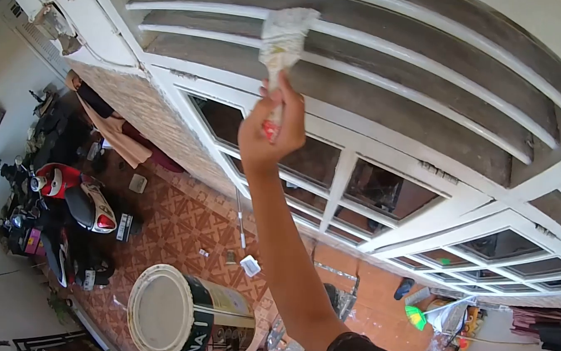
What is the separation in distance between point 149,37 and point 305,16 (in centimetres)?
44.0

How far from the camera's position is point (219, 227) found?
237.0cm

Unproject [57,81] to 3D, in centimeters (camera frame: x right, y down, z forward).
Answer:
(-296.8, -123.6, 225.5)

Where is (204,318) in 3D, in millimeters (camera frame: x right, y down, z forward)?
(-75, 143, 218)

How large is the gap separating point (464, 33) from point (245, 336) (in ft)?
1.442

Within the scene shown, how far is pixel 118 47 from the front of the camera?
57.6 cm

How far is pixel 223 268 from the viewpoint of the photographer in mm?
2230

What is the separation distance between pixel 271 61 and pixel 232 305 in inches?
12.11

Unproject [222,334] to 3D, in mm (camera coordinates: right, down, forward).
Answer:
(-64, 175, 237)

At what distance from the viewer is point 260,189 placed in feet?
1.158

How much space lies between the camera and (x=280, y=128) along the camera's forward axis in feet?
0.994

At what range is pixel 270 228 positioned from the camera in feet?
1.160

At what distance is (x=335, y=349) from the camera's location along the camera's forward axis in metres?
0.264

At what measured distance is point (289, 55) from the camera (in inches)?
11.72

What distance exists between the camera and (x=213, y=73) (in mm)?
487
